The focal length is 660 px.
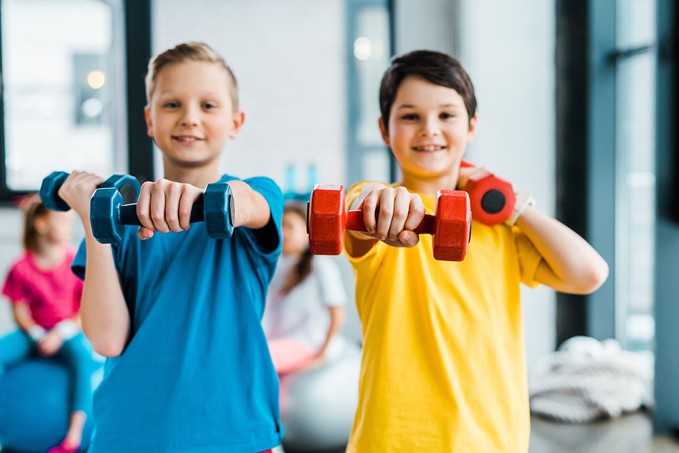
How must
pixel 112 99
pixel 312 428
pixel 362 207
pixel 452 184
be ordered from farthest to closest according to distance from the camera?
pixel 112 99, pixel 312 428, pixel 452 184, pixel 362 207

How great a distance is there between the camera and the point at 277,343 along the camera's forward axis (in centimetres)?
248

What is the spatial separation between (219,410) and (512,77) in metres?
2.53

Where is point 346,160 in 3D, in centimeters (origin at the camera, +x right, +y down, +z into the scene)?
(4, -41, 406)

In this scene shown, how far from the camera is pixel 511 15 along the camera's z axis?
3.14m

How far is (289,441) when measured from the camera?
239cm

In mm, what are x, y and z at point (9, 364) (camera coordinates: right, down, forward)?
(-1238, 517, 2475)

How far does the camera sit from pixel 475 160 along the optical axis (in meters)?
3.15

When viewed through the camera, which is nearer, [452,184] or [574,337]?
[452,184]

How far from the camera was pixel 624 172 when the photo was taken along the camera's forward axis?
316cm

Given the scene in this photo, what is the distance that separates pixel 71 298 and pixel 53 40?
190cm

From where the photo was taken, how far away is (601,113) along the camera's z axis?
308cm

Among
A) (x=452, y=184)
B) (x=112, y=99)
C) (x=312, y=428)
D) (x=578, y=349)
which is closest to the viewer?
(x=452, y=184)

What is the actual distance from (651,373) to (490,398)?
2.05 metres

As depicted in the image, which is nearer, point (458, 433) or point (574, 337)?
point (458, 433)

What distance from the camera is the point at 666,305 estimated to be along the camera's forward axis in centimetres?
252

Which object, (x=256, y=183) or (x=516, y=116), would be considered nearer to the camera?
(x=256, y=183)

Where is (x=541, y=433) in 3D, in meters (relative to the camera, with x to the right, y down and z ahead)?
(0.81, 0.83, 2.67)

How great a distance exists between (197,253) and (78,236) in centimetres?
298

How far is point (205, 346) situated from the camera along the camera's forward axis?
1.05 metres

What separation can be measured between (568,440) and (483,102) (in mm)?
1532

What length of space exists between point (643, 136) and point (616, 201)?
1.28ft

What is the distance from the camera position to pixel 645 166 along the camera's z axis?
10.8 ft
